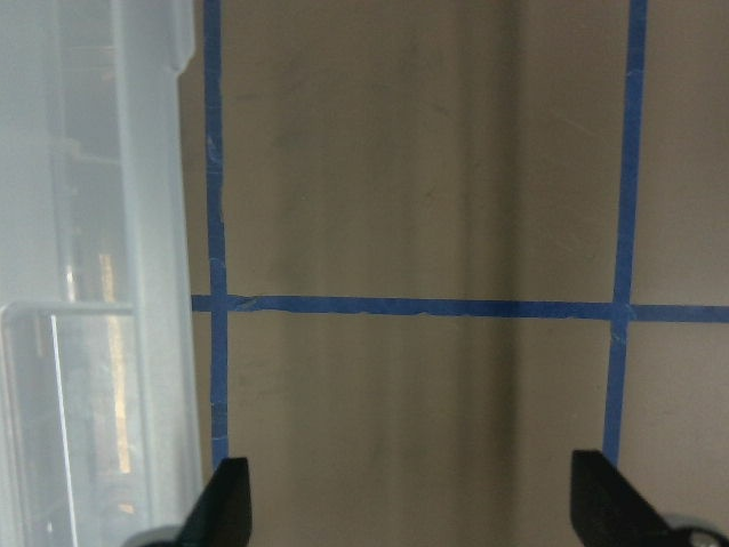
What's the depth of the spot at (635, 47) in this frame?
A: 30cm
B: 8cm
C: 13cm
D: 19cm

A

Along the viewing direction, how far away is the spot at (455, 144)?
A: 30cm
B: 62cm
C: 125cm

A

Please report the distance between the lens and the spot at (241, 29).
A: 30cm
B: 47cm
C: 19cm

A

